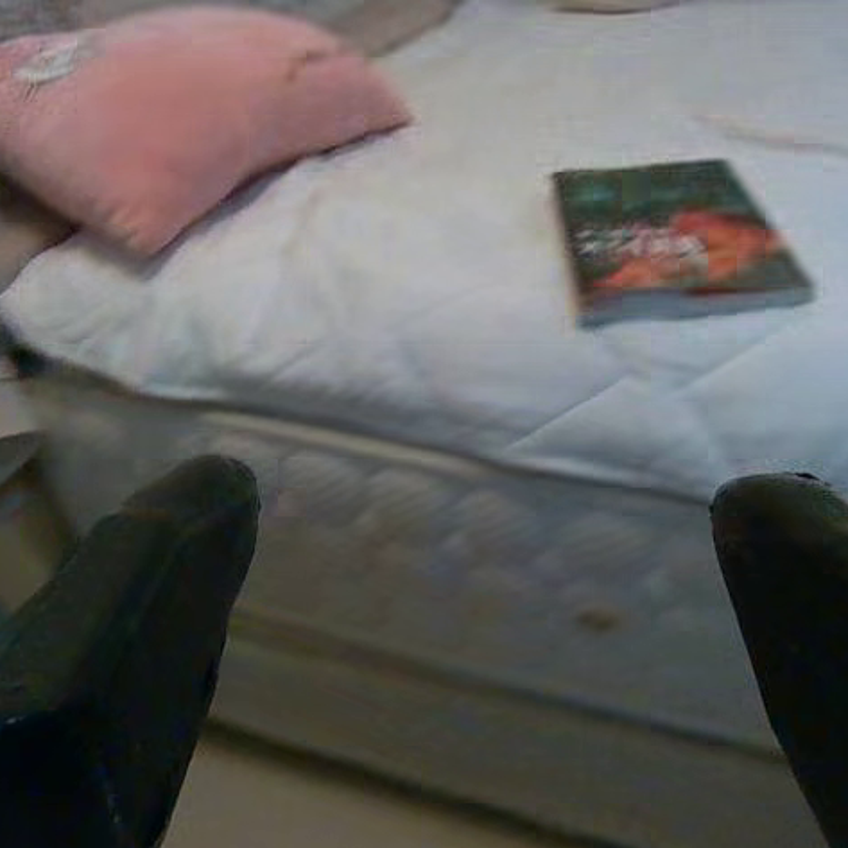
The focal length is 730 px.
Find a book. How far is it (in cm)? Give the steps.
Pixel: (678, 235)
Endpoints: (566, 250), (776, 230)
Size in pixels = sqrt((776 - 566)^2 + (250 - 230)^2) = 211 px
Physical size: about 14.6 cm
Depth = focal length * physical size / size in pixels = 730 * 14.6 / 211 = 50.5 cm
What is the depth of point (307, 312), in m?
0.533
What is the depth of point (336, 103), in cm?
71.8
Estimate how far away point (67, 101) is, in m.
0.581
